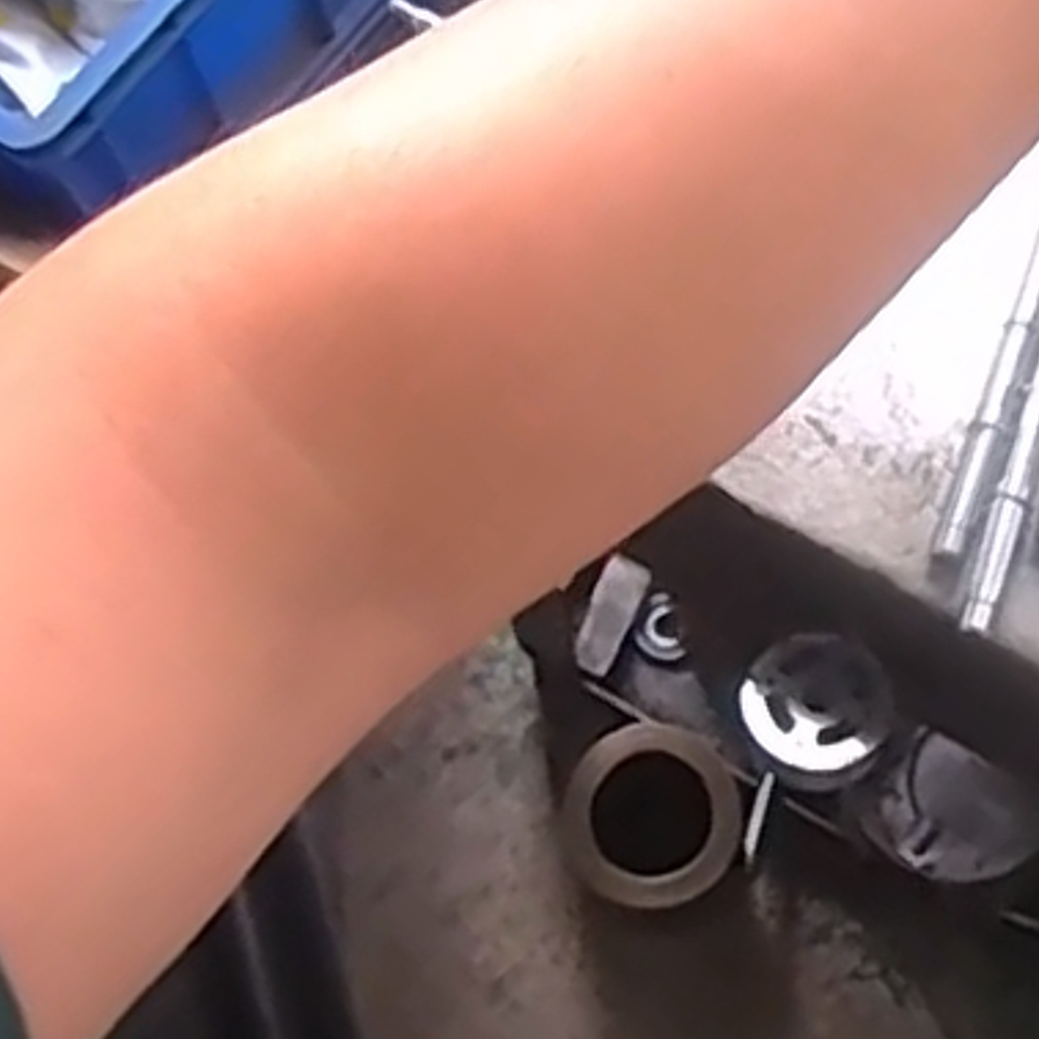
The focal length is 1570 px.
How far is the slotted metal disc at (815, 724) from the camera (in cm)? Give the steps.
Endpoints: (735, 716), (897, 716)
True size ≈ 5.7 cm
Size in pixels = 897 - 735 = 162 px
Depth = focal length · true size / size in pixels = 1570 · 5.7 / 162 = 55.2 cm
